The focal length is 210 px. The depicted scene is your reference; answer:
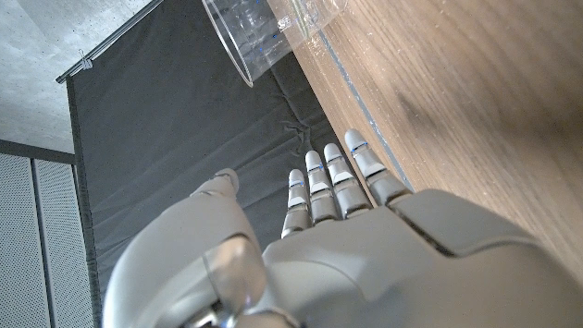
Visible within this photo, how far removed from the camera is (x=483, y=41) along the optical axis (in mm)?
106

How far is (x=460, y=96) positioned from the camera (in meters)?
0.133

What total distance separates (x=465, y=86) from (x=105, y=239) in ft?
3.036

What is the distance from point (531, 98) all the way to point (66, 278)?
191.4 cm

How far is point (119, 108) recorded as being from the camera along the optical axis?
770mm

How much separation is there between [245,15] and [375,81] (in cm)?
14.4

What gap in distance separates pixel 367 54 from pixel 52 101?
1.631 meters

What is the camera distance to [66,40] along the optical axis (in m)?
0.901

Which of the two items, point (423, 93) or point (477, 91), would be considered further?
point (423, 93)

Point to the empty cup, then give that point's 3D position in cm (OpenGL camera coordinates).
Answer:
[264,31], at (-2.6, 11.4, -19.5)

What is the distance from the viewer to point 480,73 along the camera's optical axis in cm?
11.4

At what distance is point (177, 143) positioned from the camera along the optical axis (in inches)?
26.39

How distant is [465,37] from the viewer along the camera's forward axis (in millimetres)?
113

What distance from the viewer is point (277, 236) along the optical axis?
21.31 inches

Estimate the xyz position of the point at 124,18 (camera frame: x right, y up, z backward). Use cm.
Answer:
(-74.9, 59.6, -92.1)

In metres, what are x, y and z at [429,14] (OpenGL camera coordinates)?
(0.083, 0.083, -0.128)

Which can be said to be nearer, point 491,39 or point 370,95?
point 491,39

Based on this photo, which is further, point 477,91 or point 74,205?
point 74,205
